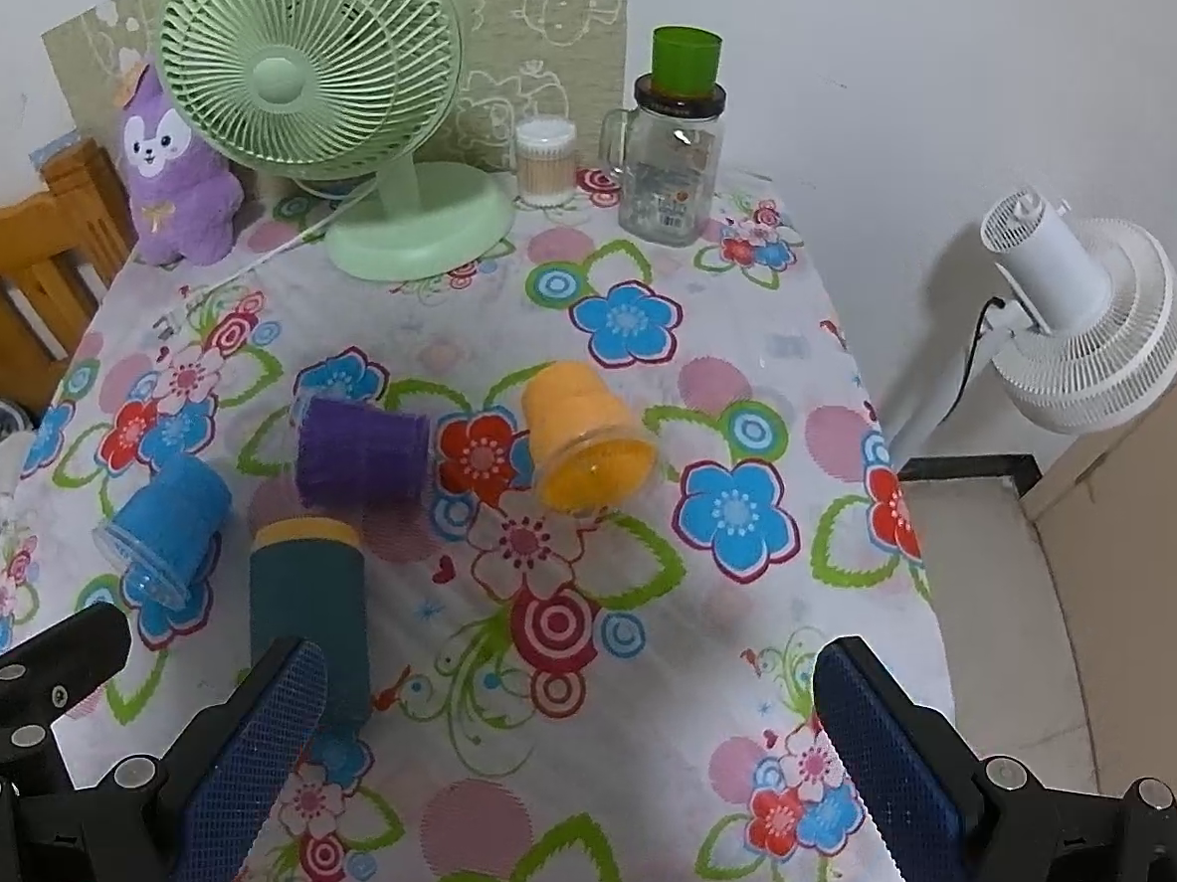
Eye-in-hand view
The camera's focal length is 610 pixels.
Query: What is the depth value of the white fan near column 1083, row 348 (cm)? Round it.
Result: 49
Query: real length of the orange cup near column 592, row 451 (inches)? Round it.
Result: 4
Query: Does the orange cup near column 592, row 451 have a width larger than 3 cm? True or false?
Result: true
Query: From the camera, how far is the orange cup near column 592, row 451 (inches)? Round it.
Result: 13
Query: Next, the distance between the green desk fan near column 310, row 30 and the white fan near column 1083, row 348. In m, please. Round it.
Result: 0.76
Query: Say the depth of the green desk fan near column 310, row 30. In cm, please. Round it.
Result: 26
